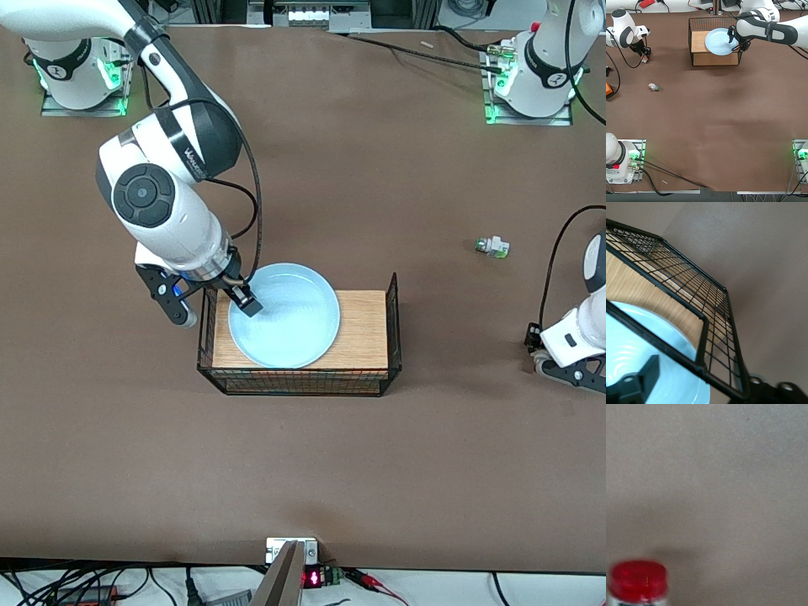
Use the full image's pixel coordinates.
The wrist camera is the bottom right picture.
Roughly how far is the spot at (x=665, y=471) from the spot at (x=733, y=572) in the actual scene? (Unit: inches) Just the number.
2.2
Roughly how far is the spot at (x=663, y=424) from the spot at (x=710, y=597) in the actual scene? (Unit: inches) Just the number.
3.3
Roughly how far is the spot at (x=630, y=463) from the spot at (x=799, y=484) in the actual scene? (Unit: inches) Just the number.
3.1
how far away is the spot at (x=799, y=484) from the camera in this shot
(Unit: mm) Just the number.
169
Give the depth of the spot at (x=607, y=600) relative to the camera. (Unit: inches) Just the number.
5.4
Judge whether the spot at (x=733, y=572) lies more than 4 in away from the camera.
yes
